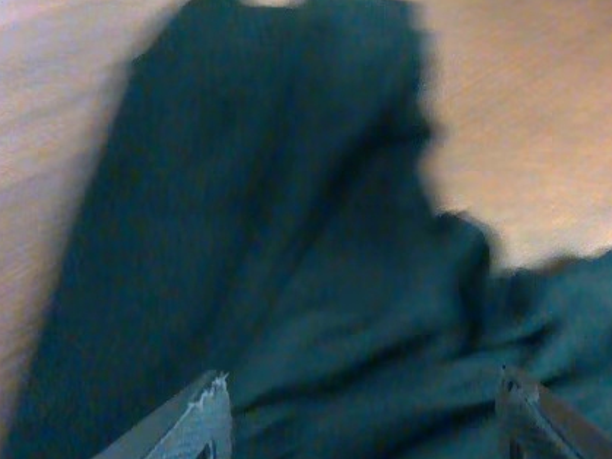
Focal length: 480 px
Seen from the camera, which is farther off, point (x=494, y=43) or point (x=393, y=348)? point (x=494, y=43)
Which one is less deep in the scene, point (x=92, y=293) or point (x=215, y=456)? point (x=215, y=456)
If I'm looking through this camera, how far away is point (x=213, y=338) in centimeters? 24.7
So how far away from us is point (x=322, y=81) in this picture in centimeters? 32.7
